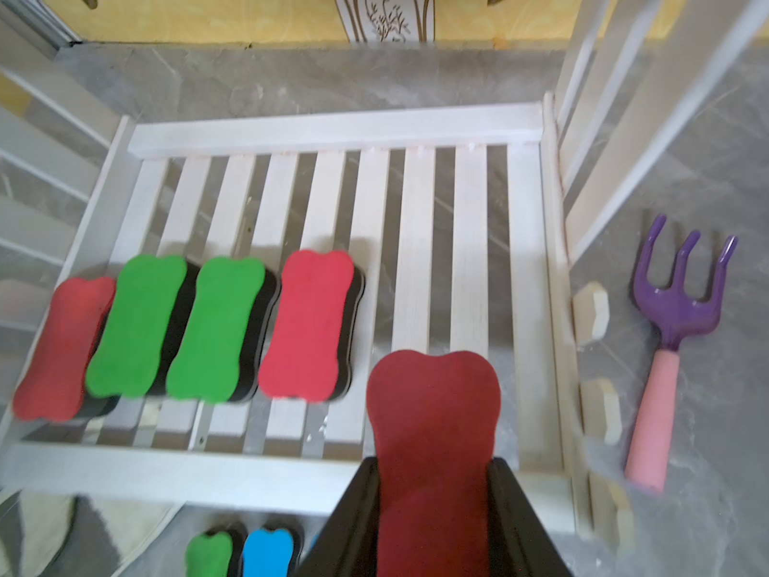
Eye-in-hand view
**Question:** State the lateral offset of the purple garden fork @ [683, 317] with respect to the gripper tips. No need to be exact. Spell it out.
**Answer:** twenty-two centimetres right

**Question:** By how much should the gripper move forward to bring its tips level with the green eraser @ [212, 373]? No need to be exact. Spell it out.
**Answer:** six centimetres

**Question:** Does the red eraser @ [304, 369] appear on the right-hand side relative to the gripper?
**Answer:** no

